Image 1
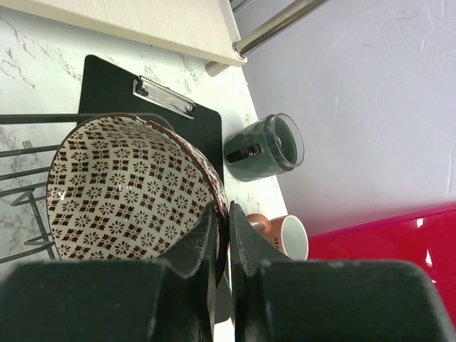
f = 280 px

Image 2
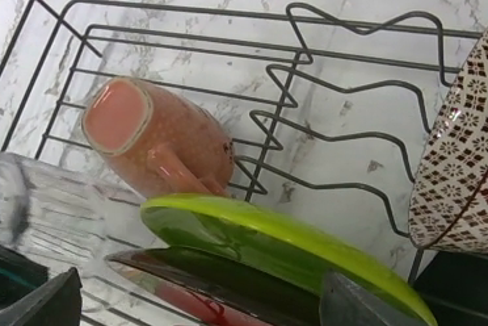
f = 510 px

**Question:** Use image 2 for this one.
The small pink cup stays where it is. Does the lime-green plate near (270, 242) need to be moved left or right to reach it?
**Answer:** Left

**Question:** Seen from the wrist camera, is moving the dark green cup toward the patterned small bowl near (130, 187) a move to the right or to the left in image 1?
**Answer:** Left

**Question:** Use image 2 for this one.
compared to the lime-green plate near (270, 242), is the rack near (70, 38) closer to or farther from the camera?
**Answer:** Farther

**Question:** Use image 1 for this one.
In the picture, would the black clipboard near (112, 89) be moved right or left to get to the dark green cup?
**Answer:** Right

